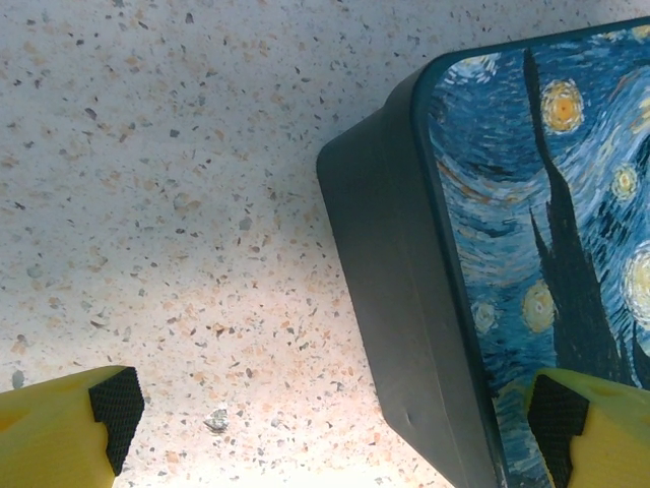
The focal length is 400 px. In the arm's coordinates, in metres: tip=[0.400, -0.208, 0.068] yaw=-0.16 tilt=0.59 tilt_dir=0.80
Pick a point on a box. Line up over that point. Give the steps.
Box: at (549, 223)
Where the gripper would land: (275, 335)
Gap right in the picture ≈ 0.048 m
Gap up in the picture ≈ 0.039 m
Picture right, in the arm's axes = (cos(yaw), sin(yaw)) = (cos(-0.16), sin(-0.16)) = (0.987, -0.159)
Picture up, in the arm's axes = (-sin(yaw), cos(yaw)) = (0.159, 0.987)
Move = gap right × picture right + gap up × picture up = 0.048 × (0.987, -0.159) + 0.039 × (0.159, 0.987) = (0.054, 0.031) m
Goal = tip + move = (0.400, -0.208) + (0.054, 0.031) = (0.454, -0.177) m
Distance to move = √(0.054² + 0.031²) = 0.062 m
Lined up already (within 0.02 m)? 0.062 ≥ 0.02, so no
